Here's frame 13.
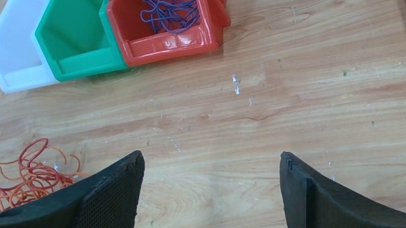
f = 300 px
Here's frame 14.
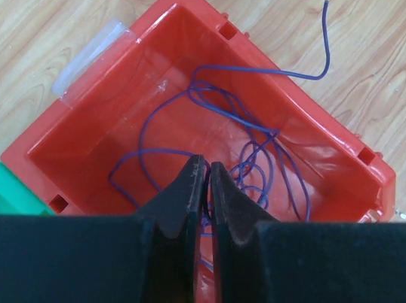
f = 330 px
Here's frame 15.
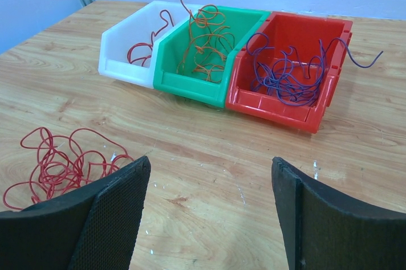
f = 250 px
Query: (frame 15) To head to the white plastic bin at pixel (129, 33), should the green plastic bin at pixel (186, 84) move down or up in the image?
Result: up
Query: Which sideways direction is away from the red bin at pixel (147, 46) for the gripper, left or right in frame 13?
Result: right
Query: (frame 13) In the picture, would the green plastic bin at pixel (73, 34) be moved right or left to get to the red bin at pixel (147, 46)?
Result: right
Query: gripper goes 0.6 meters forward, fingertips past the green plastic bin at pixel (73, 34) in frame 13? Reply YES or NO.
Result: YES
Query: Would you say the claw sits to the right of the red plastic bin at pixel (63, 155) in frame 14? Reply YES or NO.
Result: YES
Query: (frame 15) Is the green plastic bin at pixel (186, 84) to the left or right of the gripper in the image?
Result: left
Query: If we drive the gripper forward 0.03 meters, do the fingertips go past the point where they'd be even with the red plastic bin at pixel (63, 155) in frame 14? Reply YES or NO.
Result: YES
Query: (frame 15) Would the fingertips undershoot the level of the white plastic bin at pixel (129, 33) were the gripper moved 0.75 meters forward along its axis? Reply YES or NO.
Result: NO
